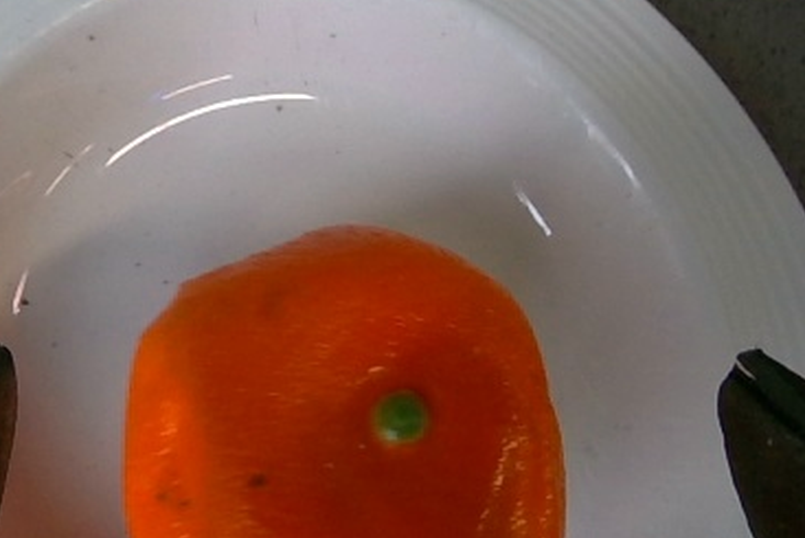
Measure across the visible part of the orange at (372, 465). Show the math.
Real size ≈ 6.1 cm
Edges: (126, 465), (562, 465)
Size in pixels = 562 - 126 = 436 px
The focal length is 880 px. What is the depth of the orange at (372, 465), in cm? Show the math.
Depth = focal length * real size / size in pixels = 880 * 6.1 / 436 = 12.3 cm
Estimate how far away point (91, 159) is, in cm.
17.1
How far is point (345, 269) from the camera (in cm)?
12.8
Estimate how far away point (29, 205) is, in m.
0.163
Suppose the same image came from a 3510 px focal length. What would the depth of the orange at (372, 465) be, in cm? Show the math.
Depth = focal length * real size / size in pixels = 3510 * 6.1 / 436 = 49.1 cm
